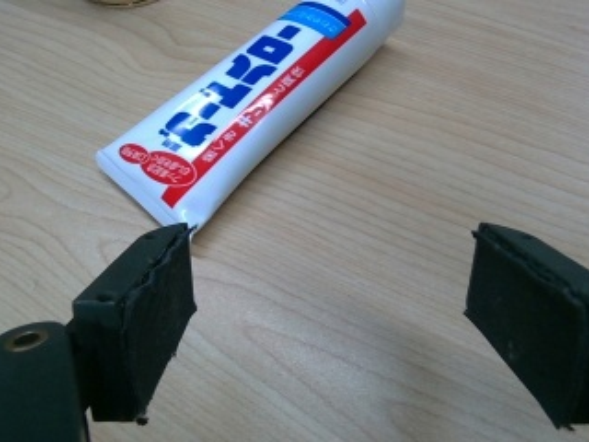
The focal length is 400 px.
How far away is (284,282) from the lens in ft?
0.47

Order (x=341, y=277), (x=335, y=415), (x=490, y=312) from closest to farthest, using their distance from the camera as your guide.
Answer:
1. (x=490, y=312)
2. (x=335, y=415)
3. (x=341, y=277)

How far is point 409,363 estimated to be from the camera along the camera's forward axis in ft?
0.41

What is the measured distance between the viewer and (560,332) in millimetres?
66

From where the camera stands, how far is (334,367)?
127 mm

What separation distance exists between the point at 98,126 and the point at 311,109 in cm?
10.3

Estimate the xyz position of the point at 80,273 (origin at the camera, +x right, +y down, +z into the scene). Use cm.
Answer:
(-8.0, 2.0, 14.9)

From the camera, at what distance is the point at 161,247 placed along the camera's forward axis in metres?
0.08

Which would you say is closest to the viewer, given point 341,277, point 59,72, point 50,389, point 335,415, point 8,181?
point 50,389

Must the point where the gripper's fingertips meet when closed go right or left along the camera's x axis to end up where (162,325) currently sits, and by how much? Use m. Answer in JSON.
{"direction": "left", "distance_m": 0.035}

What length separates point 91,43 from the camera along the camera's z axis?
0.23 m

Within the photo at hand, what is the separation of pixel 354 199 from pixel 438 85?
0.269ft

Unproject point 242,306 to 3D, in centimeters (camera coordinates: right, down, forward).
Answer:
(-1.8, 3.0, 13.9)

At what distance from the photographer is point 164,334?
0.265 feet

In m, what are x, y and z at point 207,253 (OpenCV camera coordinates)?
(-0.033, 0.012, 0.151)

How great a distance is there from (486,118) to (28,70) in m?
0.24

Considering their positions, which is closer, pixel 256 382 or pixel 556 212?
pixel 256 382

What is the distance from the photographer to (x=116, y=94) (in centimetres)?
20.2

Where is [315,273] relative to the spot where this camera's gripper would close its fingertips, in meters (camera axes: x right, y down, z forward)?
(-0.001, 0.010, 0.032)

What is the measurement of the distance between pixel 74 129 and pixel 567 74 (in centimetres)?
24.2

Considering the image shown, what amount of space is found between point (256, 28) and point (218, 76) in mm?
81

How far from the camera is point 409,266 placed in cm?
14.5

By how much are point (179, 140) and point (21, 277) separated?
7.8cm

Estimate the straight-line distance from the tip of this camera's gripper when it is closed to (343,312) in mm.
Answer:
34

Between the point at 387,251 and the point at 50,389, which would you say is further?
the point at 387,251

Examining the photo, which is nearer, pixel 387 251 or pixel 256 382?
pixel 256 382

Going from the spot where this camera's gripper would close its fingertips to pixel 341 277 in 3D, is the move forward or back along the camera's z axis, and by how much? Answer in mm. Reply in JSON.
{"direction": "forward", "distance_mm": 31}
